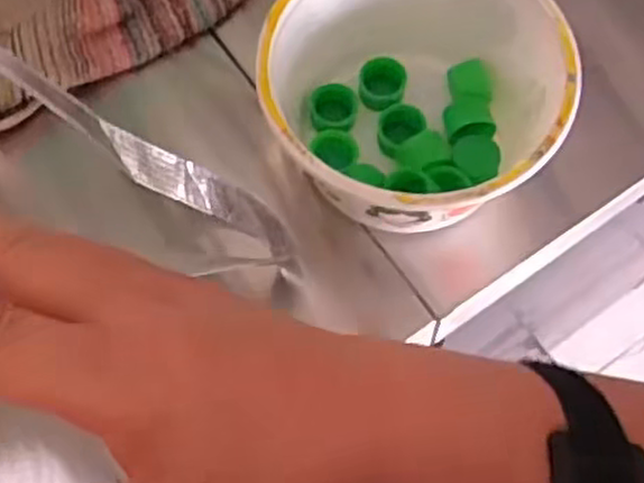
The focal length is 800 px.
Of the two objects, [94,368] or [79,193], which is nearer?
[94,368]

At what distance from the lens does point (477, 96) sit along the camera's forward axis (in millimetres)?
512

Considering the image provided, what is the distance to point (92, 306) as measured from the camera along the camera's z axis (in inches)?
9.23

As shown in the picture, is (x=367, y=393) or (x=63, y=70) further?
(x=63, y=70)

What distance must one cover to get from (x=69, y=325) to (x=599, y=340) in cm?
143.5

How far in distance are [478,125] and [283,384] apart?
0.312m

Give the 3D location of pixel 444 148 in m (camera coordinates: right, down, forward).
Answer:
(0.077, -0.059, 0.506)

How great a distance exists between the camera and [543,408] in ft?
0.898

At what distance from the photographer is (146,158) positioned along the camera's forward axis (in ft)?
1.520

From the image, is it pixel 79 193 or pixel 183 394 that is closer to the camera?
pixel 183 394

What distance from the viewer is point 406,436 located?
0.817 ft

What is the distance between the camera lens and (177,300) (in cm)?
25.0

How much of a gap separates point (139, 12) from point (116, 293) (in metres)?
0.375

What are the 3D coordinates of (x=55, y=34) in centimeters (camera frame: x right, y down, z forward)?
(-18.5, -14.4, 54.3)

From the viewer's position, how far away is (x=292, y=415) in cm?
23.6

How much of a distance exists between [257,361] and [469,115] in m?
0.317

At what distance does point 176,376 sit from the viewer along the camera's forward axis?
220mm

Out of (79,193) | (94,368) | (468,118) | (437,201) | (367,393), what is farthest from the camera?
(79,193)

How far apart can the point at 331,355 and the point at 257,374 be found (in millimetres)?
27

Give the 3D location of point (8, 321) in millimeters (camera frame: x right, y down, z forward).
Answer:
(-87, 22, 220)

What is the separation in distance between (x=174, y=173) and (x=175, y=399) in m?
0.279

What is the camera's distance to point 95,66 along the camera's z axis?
0.550 m

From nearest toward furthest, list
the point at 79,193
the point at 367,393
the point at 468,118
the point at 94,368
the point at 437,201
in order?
1. the point at 94,368
2. the point at 367,393
3. the point at 437,201
4. the point at 468,118
5. the point at 79,193
